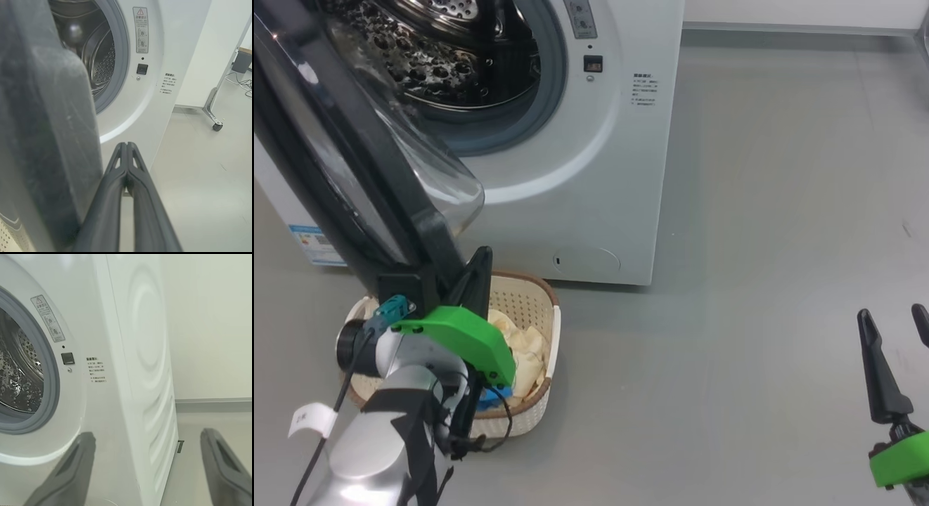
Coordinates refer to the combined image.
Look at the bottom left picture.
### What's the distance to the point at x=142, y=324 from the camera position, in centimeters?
58.6 cm, roughly.

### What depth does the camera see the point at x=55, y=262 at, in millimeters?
Somewhere near 424 mm.

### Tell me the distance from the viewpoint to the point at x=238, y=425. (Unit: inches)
It's 40.0 in away.

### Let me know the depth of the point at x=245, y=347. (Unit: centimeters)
Approximately 99.7 cm.

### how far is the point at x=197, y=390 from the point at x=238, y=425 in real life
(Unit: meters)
I'd say 0.222 m.

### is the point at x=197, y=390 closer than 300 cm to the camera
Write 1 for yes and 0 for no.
1

